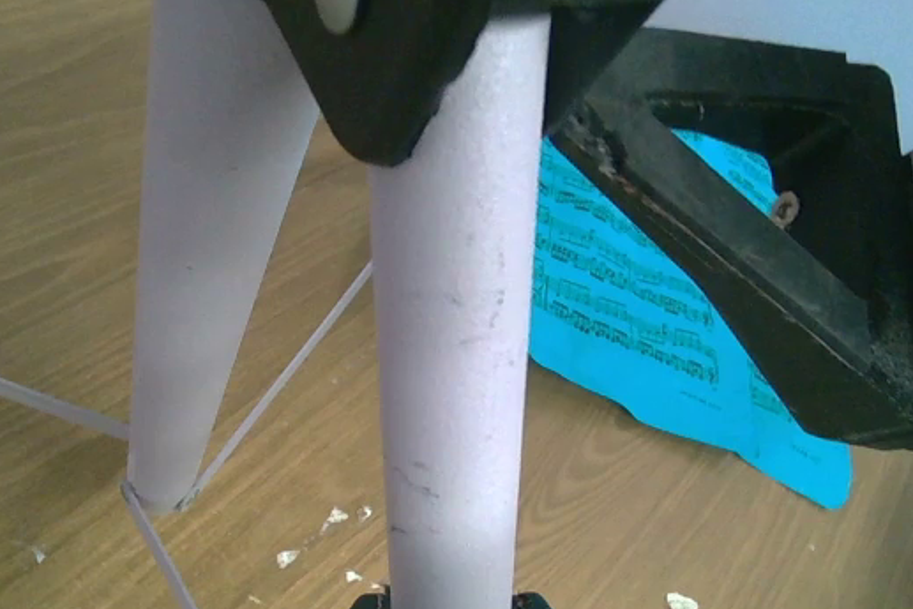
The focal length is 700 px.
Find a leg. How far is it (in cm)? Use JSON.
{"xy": [456, 209], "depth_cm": 5.6}
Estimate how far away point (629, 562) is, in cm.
31.7
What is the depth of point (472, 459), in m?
0.065
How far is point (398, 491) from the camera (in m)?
0.069
